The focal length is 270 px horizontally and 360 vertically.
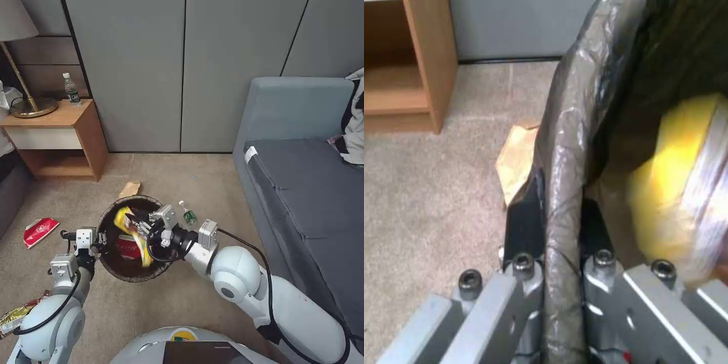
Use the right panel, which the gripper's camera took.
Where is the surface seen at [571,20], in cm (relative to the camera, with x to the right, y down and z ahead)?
(8.5, -40.8, 93.6)

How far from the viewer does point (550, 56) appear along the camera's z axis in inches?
39.46

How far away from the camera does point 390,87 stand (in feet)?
2.627

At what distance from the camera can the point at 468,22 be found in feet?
3.002

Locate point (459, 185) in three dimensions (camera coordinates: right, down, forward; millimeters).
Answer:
(-220, 7, 668)

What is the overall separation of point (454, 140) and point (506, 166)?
0.706 ft

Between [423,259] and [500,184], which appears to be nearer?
[423,259]

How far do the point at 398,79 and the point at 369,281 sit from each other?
51.2 cm

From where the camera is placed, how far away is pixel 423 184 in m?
0.670

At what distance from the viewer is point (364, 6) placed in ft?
2.793

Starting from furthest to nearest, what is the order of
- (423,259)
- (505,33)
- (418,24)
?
(505,33), (418,24), (423,259)

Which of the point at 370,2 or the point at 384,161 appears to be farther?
the point at 370,2

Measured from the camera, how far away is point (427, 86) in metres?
0.701

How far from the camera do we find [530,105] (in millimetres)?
855

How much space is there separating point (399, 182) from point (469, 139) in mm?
205

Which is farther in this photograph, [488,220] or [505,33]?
[505,33]

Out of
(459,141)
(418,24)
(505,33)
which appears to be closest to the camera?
(418,24)

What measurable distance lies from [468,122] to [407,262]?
37.0cm

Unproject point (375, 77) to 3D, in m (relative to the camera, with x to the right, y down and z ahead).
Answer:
(-0.552, -0.254, 0.834)

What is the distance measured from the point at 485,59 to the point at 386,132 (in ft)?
1.318

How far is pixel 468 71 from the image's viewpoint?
96.3 cm

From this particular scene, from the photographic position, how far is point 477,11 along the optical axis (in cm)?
89.9

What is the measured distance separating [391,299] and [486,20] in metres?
0.721
